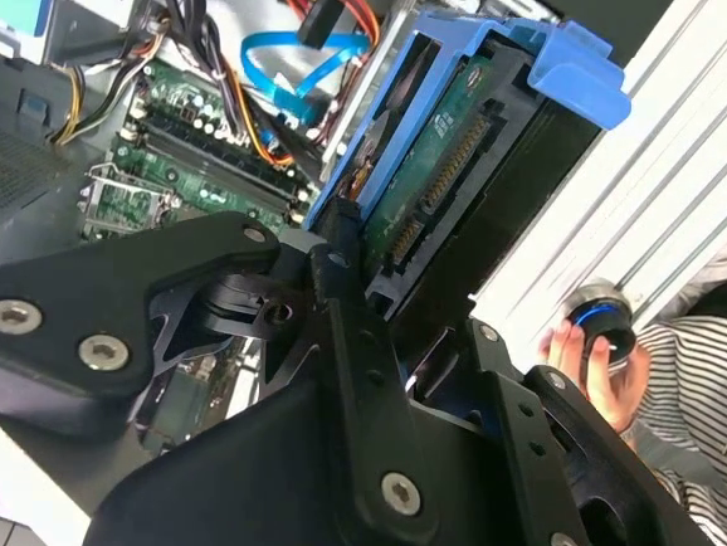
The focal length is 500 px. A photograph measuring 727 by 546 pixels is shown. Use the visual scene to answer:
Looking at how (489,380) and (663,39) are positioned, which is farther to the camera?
(663,39)

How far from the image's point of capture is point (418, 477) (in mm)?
66

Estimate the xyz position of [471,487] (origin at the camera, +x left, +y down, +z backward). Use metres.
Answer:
(-0.017, 0.034, -0.078)

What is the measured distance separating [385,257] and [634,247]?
0.437 m

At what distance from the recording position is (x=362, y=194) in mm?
157

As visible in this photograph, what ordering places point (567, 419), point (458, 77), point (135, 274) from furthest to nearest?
point (458, 77) → point (567, 419) → point (135, 274)

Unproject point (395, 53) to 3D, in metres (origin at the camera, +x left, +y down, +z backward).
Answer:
(-0.016, -0.113, -0.258)

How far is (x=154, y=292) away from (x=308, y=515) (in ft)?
0.140

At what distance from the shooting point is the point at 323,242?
0.129 metres

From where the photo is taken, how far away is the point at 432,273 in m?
0.120

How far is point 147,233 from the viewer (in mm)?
92

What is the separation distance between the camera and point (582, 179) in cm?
44.8

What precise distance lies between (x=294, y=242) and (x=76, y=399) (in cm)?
6.9

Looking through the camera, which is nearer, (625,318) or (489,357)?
(489,357)

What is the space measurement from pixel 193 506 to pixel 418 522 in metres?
0.027

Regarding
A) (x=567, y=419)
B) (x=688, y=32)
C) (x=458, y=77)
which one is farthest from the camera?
(x=688, y=32)

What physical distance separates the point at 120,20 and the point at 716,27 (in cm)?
42.5

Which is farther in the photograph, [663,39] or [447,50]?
[663,39]

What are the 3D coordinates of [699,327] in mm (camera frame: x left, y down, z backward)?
(-472, 77, -704)

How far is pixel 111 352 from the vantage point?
0.066 meters

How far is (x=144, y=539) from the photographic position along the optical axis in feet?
0.168

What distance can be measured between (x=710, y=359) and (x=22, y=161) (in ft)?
2.668

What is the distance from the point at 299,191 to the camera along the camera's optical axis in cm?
41.2
